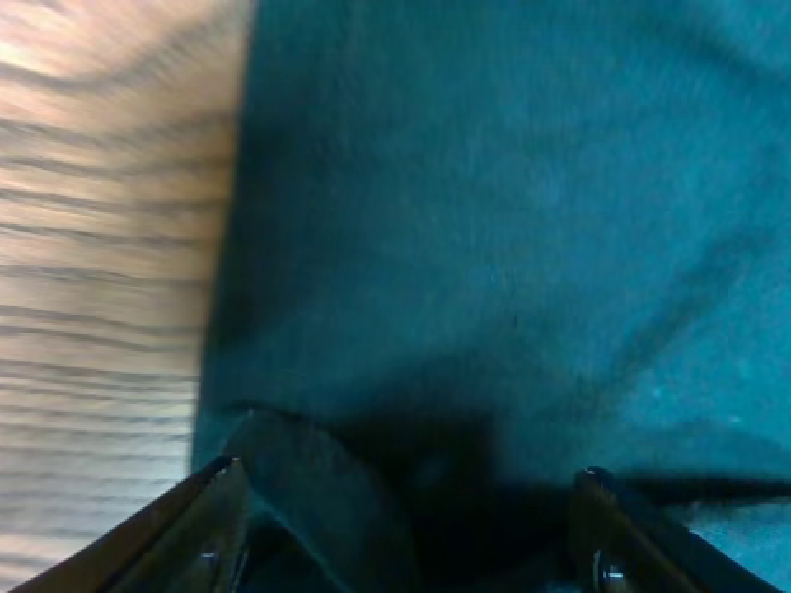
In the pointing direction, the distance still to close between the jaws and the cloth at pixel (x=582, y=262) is 4.0 centimetres.
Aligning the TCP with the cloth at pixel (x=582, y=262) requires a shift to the right.
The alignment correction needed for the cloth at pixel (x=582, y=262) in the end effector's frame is 3.8 centimetres to the right and 2.7 centimetres up.
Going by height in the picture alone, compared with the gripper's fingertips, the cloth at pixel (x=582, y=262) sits higher.
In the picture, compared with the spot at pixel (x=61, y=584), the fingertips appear higher.
